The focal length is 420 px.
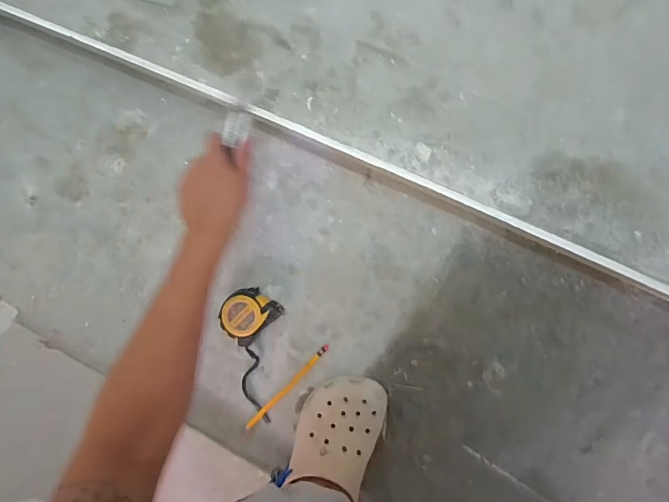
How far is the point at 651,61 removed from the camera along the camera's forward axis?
1.772ft

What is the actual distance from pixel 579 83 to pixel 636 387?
0.401 meters

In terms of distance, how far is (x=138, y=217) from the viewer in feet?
2.081

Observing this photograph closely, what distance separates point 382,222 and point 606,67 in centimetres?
34.5

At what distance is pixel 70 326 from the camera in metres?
0.638

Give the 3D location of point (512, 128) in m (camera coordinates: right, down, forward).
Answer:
(0.236, -0.163, 0.565)

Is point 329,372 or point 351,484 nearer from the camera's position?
point 351,484

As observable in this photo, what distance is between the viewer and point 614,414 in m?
0.559

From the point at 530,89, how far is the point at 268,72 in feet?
1.172

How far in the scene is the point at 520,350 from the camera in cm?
57.5

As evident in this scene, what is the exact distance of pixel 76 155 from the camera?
2.075 feet

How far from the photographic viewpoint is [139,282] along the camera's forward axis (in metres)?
0.634

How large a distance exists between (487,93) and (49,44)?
0.627 metres

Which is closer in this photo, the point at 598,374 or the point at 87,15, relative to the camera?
the point at 598,374

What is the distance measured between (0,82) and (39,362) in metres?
0.459

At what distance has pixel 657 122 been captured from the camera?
545 mm

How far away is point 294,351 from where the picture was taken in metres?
0.615

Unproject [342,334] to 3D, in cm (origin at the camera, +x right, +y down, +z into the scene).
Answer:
(1.1, 12.1, 60.4)

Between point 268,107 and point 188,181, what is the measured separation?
0.636 feet

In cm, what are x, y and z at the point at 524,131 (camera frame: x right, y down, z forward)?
(25.2, -15.9, 56.4)

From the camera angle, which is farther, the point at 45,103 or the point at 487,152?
the point at 45,103
